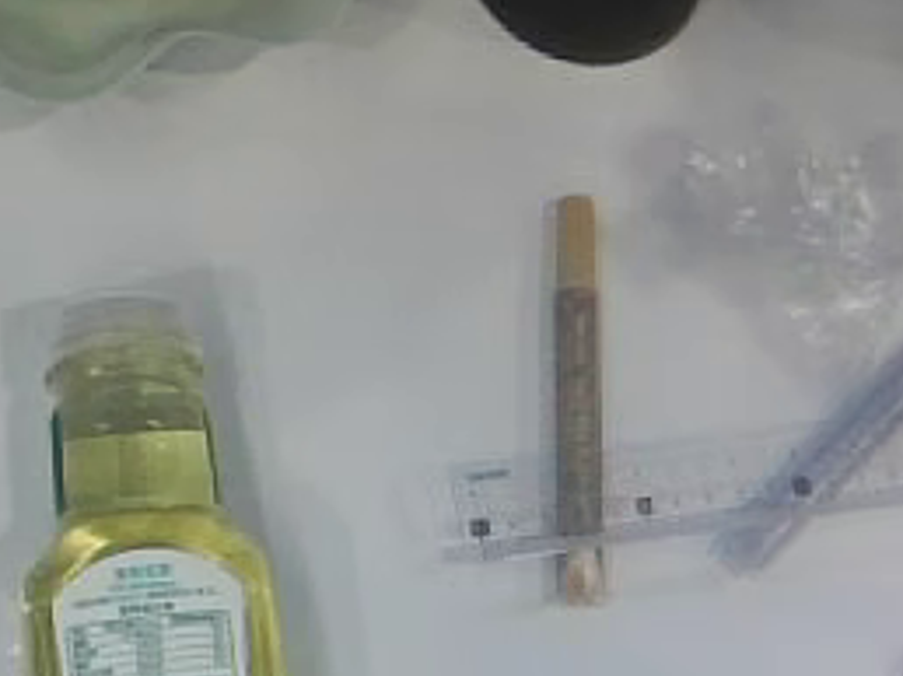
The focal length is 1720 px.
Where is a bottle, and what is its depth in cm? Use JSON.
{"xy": [159, 656], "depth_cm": 41.0}
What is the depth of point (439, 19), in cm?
55.2
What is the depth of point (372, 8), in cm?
54.8
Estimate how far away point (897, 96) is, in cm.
58.3
